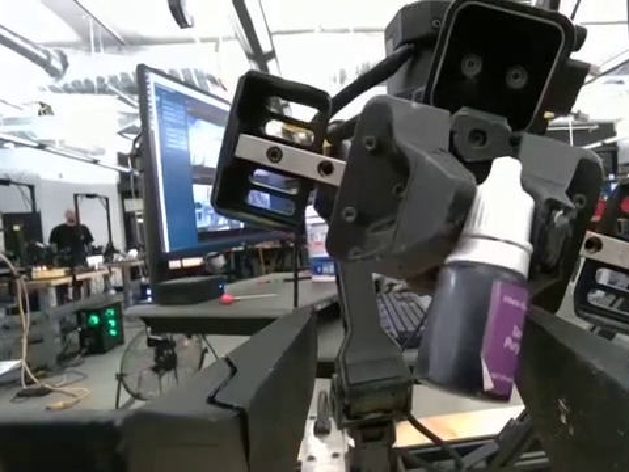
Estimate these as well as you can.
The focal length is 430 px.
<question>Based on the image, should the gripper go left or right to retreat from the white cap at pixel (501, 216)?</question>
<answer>left</answer>
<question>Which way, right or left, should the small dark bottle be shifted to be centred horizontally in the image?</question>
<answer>left</answer>
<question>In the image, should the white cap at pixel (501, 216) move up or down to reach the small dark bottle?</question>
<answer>down</answer>
